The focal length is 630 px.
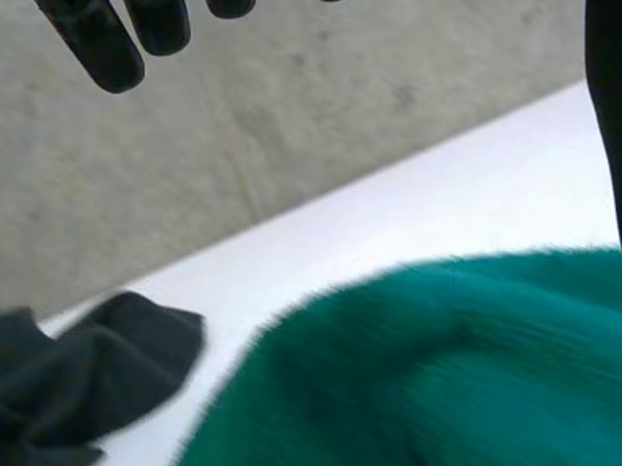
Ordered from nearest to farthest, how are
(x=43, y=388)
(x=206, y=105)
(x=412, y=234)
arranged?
(x=43, y=388), (x=412, y=234), (x=206, y=105)

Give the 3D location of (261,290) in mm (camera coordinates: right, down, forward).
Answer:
(-38, 45, 495)

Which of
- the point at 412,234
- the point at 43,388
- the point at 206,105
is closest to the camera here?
the point at 43,388

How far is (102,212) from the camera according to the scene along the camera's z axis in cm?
65.0

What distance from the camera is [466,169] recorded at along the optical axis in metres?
0.599

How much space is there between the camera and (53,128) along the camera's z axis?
61.1cm

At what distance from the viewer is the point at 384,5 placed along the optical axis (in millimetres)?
701

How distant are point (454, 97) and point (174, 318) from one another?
1.587 feet

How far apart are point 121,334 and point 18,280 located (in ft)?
0.881

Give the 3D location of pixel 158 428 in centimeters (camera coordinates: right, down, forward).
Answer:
(-8.8, 11.4, 36.7)

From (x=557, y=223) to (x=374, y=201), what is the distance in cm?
20.5

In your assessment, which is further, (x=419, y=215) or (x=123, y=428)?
(x=419, y=215)

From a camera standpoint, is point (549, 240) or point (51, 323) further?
point (51, 323)

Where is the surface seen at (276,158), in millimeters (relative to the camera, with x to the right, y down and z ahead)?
(-38, -83, 699)

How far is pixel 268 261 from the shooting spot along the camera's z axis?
55.1 cm

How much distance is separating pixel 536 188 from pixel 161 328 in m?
0.309

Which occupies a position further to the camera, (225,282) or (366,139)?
(366,139)

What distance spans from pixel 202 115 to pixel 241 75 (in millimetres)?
58

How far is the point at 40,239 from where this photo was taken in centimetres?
63.4

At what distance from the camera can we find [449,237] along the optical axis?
1.542 feet

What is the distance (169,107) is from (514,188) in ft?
1.153

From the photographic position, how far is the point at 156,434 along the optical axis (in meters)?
0.363

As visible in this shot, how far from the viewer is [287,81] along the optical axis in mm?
681
